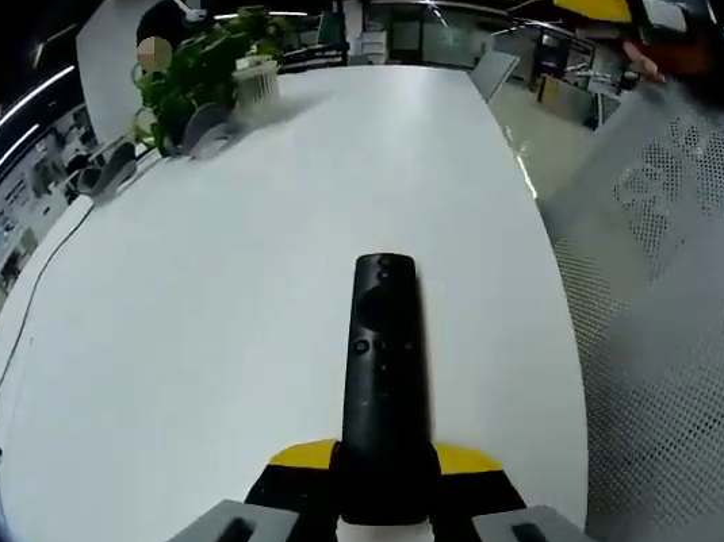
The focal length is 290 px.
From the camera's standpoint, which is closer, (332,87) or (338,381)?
(338,381)

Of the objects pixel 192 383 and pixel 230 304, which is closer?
pixel 192 383

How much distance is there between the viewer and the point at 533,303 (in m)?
0.163

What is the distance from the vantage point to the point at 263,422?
12.6cm

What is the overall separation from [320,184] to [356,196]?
0.158 feet

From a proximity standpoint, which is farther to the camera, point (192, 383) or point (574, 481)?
point (192, 383)

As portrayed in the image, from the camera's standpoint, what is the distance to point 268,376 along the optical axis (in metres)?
0.144

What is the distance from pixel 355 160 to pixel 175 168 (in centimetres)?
33.1

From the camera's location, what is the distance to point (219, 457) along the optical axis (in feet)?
0.368

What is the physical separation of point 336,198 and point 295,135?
215 millimetres

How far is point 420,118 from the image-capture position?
0.429 m

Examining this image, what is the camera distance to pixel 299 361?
14.9cm

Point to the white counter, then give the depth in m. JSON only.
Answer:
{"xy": [210, 291], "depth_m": 0.191}

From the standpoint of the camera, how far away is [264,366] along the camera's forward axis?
14.8 cm

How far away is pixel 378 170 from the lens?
0.290 metres

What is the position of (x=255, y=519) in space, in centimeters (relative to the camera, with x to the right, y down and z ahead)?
(-2.9, 6.0, 4.7)

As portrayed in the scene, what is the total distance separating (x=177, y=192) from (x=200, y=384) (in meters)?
0.295

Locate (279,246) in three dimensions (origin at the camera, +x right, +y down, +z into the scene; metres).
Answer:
(-0.064, -0.020, 0.217)
